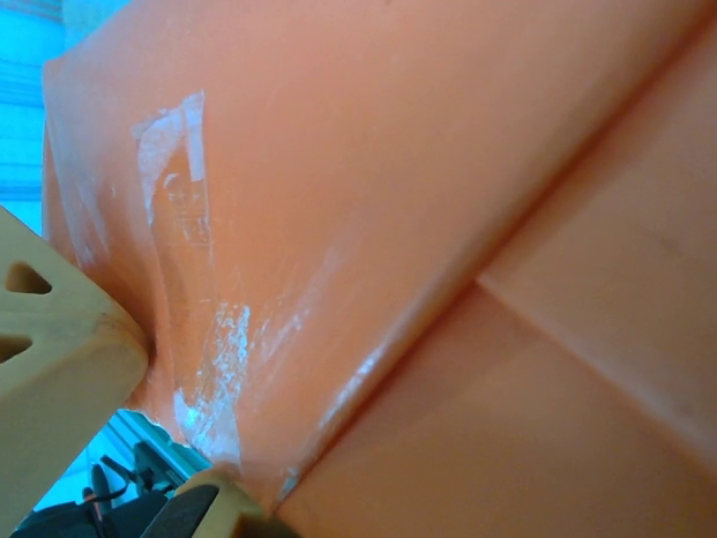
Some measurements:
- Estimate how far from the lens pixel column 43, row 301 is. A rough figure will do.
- 7 cm
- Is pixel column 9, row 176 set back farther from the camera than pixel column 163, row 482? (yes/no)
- Yes
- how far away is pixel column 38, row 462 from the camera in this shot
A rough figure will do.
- 7 cm
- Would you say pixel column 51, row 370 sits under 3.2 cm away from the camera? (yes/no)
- No
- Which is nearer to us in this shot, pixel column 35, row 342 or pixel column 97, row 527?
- Pixel column 35, row 342
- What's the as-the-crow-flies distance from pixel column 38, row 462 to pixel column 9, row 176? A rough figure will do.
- 64 cm
